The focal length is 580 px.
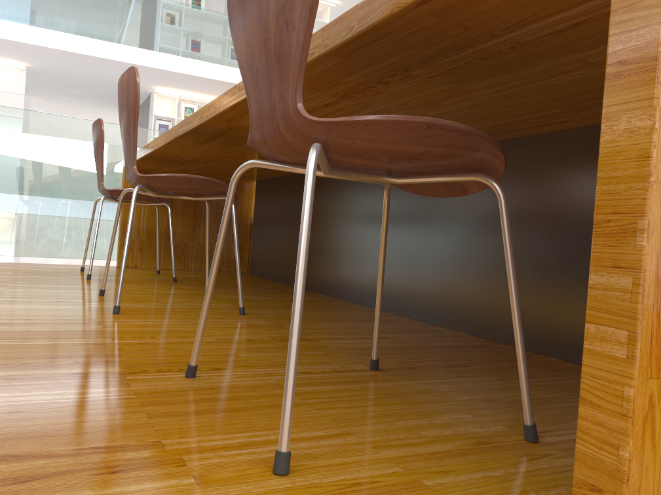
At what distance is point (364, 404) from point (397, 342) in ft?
1.94

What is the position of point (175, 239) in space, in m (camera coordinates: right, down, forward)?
(-0.90, -0.05, 3.38)

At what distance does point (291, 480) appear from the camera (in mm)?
596

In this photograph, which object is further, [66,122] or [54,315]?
[66,122]

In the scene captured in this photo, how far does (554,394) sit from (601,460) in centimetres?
62

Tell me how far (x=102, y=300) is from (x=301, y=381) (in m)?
1.07

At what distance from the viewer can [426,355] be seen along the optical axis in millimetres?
1327

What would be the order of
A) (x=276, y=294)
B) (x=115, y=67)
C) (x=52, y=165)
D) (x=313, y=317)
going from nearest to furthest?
(x=313, y=317) < (x=276, y=294) < (x=52, y=165) < (x=115, y=67)

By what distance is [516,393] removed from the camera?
1.03 meters

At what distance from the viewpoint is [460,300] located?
5.67 feet

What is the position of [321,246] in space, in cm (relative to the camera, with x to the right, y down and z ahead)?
(-4, 0, 260)

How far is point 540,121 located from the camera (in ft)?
4.42

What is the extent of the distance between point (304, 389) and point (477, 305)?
2.79 ft

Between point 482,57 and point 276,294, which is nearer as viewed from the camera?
point 482,57

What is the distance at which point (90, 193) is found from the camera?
320 cm

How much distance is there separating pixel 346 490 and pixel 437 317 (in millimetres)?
1282

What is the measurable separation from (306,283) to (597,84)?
6.07ft

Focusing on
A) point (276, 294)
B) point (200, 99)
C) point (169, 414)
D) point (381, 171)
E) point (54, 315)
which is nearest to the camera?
point (169, 414)

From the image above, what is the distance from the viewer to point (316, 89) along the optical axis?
1207 millimetres

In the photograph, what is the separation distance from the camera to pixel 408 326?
1.77 m

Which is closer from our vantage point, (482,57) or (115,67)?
(482,57)

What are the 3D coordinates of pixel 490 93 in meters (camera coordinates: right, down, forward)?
(0.31, -0.30, 1.14)

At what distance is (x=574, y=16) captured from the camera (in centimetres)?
74
